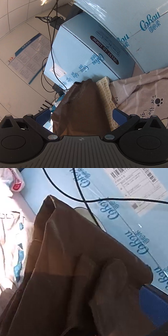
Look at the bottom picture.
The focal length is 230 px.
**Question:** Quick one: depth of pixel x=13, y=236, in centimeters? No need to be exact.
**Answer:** Approx. 28 centimeters

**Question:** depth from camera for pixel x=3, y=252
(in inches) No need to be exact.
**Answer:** Approx. 10 inches

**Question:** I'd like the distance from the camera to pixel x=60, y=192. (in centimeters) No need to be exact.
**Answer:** Approx. 46 centimeters

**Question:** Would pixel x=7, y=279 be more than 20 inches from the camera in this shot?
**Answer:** No

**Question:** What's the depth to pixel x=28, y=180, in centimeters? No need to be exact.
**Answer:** Approx. 48 centimeters

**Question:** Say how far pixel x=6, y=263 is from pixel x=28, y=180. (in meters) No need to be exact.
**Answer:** Approx. 0.29 meters

